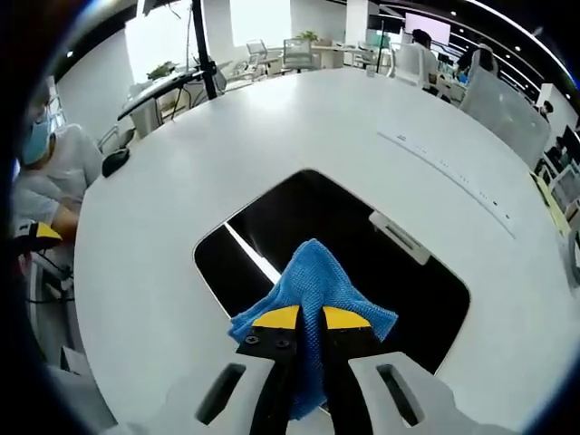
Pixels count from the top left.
The camera sees the surface at x=319, y=304 at a depth of 11cm.
Checking the surface at x=149, y=300 against the surface at x=140, y=237, the one with less depth is the surface at x=149, y=300.
Going straight from the surface at x=385, y=91 to the surface at x=333, y=84 covers 18cm.
The range from the camera to the surface at x=272, y=262 is 16cm.
Comparing how far the surface at x=385, y=91 and the surface at x=175, y=123 are from the camera, the farther is the surface at x=385, y=91.
From the look of it, the surface at x=333, y=84 is 48cm from the camera.
The distance separating the surface at x=140, y=237 and the surface at x=175, y=123 is roughly 37cm.
The real-world distance between the surface at x=272, y=262 and the surface at x=319, y=304 is approximately 6cm.
